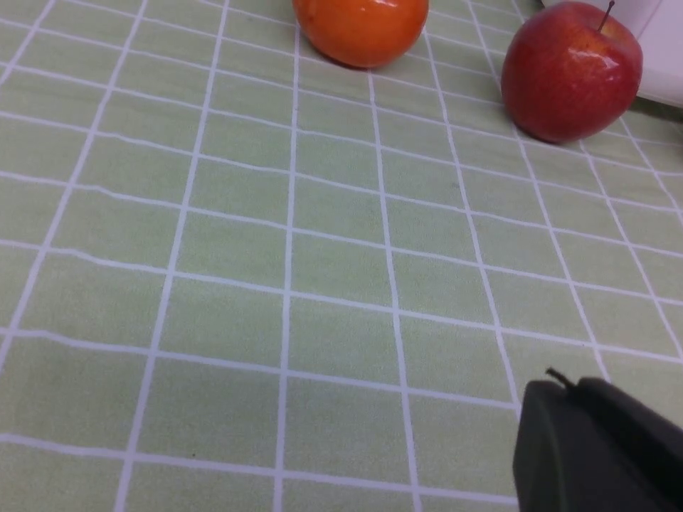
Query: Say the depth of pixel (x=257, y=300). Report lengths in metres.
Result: 0.252 m
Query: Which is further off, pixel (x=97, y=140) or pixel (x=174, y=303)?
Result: pixel (x=97, y=140)
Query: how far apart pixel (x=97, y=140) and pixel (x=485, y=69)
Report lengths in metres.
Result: 0.286 m
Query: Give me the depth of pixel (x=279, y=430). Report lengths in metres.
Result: 0.215 m
